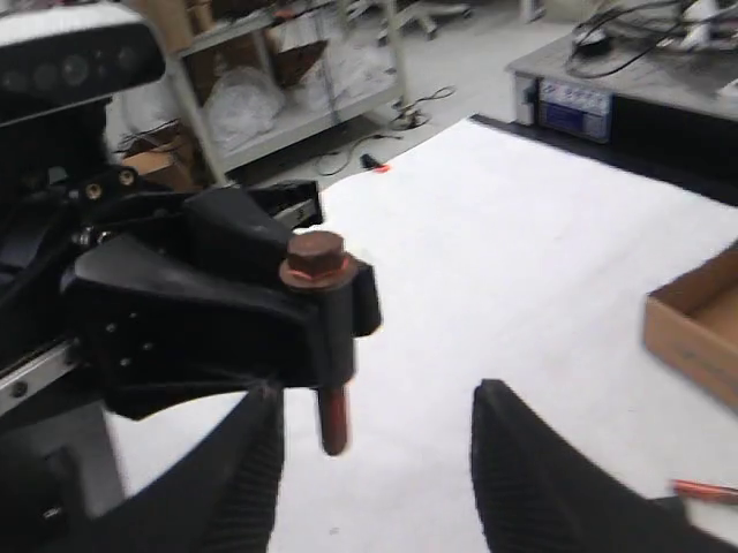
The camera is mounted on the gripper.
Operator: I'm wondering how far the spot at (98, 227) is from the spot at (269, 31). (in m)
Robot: 2.557 metres.
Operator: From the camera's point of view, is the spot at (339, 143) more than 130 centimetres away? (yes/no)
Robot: Yes.
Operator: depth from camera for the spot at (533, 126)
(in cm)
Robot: 82.8 centimetres.
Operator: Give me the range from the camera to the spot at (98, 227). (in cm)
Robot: 17.6 centimetres.
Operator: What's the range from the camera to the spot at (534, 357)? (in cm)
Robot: 47.5 centimetres.
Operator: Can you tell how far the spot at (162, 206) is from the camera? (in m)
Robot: 0.198 metres.
